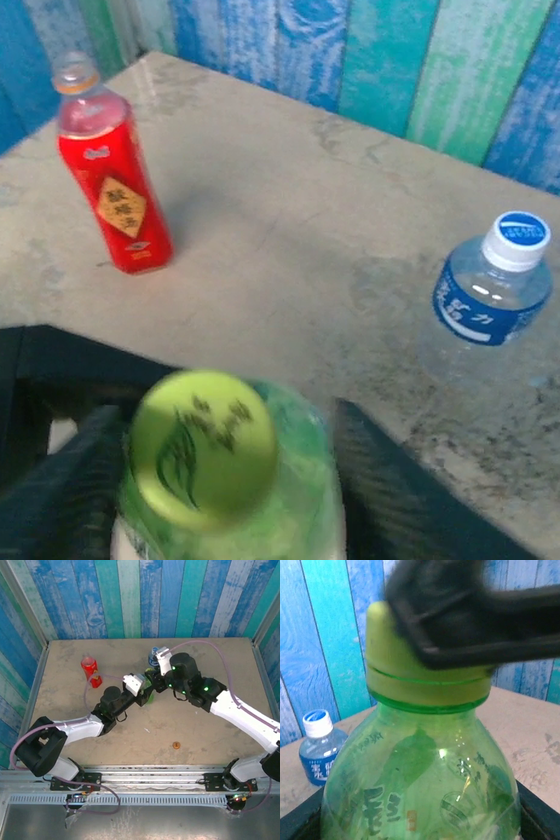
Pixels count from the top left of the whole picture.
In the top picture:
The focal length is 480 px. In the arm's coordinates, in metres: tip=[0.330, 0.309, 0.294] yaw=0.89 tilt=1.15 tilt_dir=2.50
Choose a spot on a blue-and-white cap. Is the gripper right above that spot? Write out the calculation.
Blue-and-white cap: pixel (519, 235)
Spot straight below the gripper: (228, 428)
Gap right in the picture: about 0.155 m
Gap up in the picture: about 0.146 m
Picture right, in the arm's axes = (cos(yaw), sin(yaw)) = (cos(0.89), sin(0.89)) = (0.629, 0.777)
Picture up, in the arm's axes = (-sin(yaw), cos(yaw)) = (-0.777, 0.629)
Move = gap right * picture right + gap up * picture up = 0.155 * (0.629, 0.777) + 0.146 * (-0.777, 0.629) = (-0.016, 0.212) m
Target = tip + move = (0.330, 0.309) + (-0.016, 0.212) = (0.314, 0.521) m
Length of the move = sqrt((-0.016)^2 + 0.212^2) = 0.213 m
Lined up (within 0.02 m)? 0.213 >= 0.02, so no
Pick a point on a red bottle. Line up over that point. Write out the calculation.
Red bottle: pixel (113, 197)
Spot straight below the gripper: (228, 428)
Gap right in the picture: about -0.112 m
Gap up in the picture: about 0.254 m
Picture right, in the arm's axes = (cos(yaw), sin(yaw)) = (cos(0.89), sin(0.89)) = (0.629, 0.777)
Picture up, in the arm's axes = (-sin(yaw), cos(yaw)) = (-0.777, 0.629)
Move = gap right * picture right + gap up * picture up = -0.112 * (0.629, 0.777) + 0.254 * (-0.777, 0.629) = (-0.268, 0.073) m
Target = tip + move = (0.330, 0.309) + (-0.268, 0.073) = (0.062, 0.382) m
Length of the move = sqrt((-0.268)^2 + 0.073^2) = 0.278 m
Lined up to begin with (within 0.02 m)? 0.278 >= 0.02, so no
